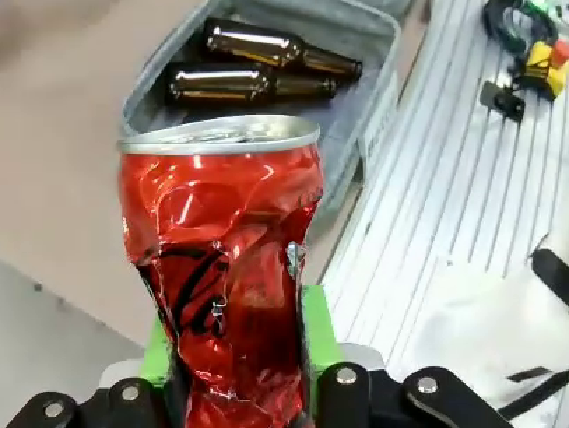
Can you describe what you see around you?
I see a crushed red can held between the green-padded fingers of my gripper. Behind it, two brown glass bottles lie in a grey container on a tan surface. To the right is a ridged, silvery surface with some black, yellow and red items at the top and something pale with black straps lower down.
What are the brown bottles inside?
The brown bottles are lying in a grey bin.
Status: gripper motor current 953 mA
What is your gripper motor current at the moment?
My gripper motor current is 953 mA.
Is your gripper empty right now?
No, my gripper is holding something.
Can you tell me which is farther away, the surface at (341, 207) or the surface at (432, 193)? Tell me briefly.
My answer is the surface at (432, 193).
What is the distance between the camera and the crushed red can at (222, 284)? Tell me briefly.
Looks like 12.4 cm.
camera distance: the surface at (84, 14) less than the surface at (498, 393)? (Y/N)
N.
